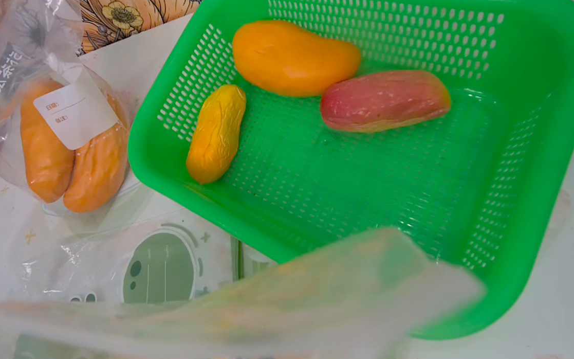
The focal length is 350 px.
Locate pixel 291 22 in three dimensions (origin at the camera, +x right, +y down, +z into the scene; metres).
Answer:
(0.003, -0.169, 0.399)

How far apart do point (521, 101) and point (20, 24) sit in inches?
19.32

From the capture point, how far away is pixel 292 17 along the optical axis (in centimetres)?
40.3

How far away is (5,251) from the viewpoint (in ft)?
1.689

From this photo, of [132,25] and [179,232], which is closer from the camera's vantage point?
[179,232]

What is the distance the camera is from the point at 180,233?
0.422 metres

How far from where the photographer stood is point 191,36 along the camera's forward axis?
39.9 centimetres

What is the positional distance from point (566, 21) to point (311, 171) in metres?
0.235

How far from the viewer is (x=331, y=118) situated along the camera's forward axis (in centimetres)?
36.6

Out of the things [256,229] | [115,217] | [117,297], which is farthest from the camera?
[115,217]

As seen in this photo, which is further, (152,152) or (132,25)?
(132,25)

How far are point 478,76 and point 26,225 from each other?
0.646 meters

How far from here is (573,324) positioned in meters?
0.290

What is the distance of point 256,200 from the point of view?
1.316 feet

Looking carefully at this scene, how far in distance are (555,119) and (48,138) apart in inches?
19.57

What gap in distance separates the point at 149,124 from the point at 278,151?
0.503 ft

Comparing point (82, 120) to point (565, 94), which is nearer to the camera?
point (565, 94)

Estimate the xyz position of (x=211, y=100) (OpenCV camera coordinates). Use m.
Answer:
(-0.094, -0.090, 0.413)

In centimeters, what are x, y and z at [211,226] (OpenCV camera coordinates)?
(-9.3, 5.2, 41.2)

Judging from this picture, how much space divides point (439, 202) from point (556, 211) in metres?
0.088

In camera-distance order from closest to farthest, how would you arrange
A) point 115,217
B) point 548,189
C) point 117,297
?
point 548,189 → point 117,297 → point 115,217

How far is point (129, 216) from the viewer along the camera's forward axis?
0.457 metres

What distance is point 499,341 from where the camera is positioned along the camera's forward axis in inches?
11.79
